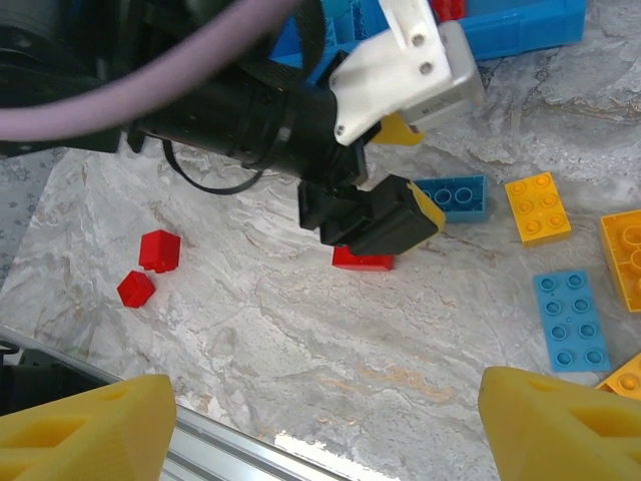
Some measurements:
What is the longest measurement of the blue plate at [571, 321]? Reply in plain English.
The object referred to as the blue plate at [571, 321] is roughly 6.3 centimetres long.
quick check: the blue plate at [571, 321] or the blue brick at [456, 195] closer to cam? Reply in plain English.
Of the blue plate at [571, 321] and the blue brick at [456, 195], the camera is closer to the blue plate.
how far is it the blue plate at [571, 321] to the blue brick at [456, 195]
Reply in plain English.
From the blue plate at [571, 321] to the blue brick at [456, 195] it is 11.8 centimetres.
